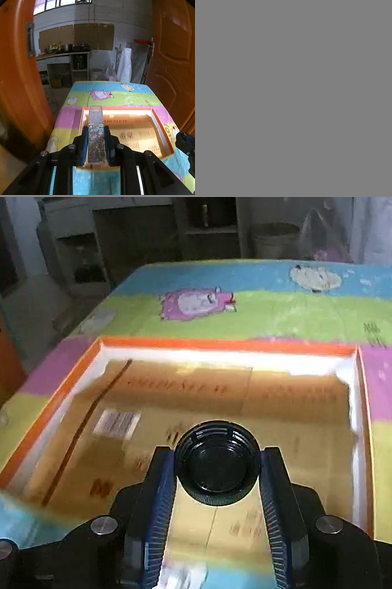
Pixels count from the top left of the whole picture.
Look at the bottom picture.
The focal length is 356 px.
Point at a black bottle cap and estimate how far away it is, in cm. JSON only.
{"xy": [218, 469], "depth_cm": 12.0}
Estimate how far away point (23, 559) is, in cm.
6.6
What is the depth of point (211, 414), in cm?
33.1
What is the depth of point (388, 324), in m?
0.437
